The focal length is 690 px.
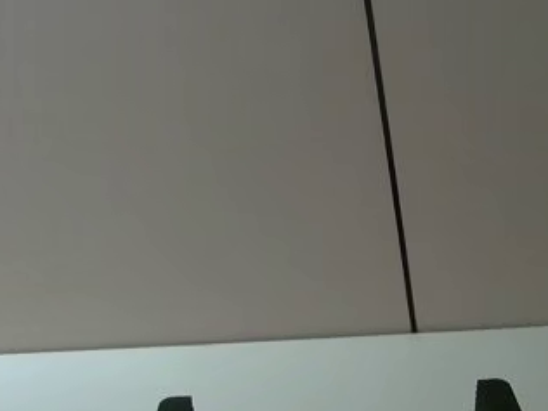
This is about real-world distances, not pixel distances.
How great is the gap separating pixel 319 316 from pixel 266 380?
0.220 feet

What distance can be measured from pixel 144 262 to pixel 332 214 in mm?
163

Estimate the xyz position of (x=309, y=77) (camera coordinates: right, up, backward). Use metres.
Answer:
(0.024, 0.087, -0.461)

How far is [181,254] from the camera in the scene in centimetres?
55.2

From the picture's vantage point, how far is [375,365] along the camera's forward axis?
51.6 cm

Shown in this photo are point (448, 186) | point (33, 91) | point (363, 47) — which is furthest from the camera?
point (33, 91)

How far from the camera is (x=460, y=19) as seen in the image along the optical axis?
422 millimetres

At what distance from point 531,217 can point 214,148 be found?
23.3 centimetres

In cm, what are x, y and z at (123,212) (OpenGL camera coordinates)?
(-11.7, -0.6, -54.4)

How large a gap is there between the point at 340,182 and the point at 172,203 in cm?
13.2

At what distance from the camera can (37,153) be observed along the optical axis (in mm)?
536

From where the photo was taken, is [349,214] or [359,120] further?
[349,214]

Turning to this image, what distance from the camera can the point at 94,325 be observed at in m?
0.606

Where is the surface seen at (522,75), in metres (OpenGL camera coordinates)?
(0.160, 0.084, -0.430)

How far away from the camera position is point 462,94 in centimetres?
44.4

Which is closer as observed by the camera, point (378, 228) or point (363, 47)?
point (363, 47)

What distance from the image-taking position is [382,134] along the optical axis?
47.0 cm

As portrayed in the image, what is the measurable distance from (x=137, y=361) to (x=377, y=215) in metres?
0.243

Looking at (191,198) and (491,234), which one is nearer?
(491,234)

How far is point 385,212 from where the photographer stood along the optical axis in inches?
19.55

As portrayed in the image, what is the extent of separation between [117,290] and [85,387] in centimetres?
8.2

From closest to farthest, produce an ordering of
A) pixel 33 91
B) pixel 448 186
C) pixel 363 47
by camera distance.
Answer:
pixel 363 47, pixel 448 186, pixel 33 91

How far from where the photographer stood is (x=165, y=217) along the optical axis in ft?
1.768
